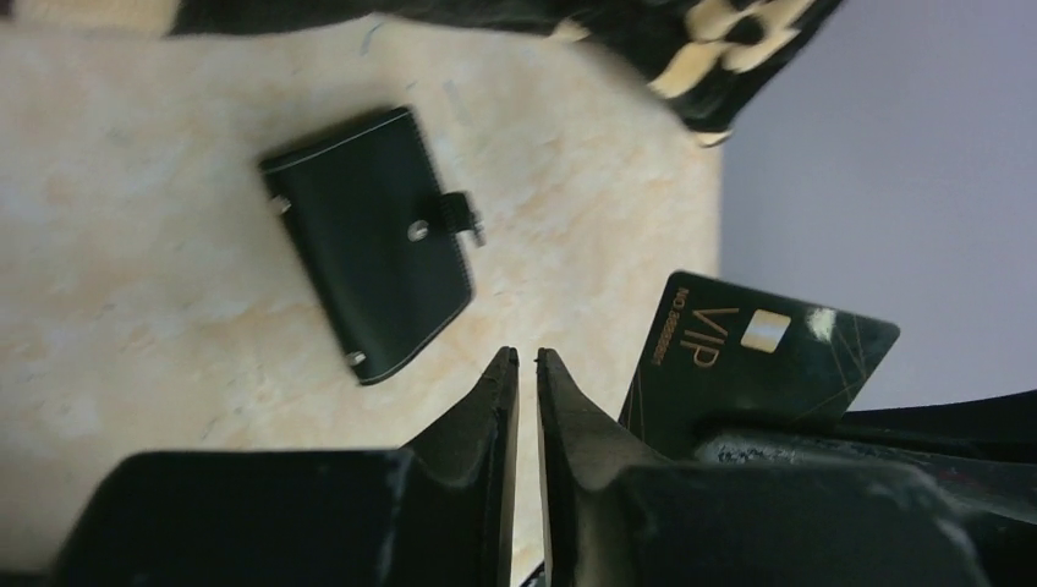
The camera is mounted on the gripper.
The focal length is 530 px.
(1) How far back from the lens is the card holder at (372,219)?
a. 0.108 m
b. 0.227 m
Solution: b. 0.227 m
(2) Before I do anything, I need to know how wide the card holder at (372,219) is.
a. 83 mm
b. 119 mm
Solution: a. 83 mm
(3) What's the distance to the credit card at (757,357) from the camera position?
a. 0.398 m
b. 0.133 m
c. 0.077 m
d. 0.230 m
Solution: b. 0.133 m
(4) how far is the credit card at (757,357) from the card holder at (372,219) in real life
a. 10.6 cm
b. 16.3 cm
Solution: b. 16.3 cm
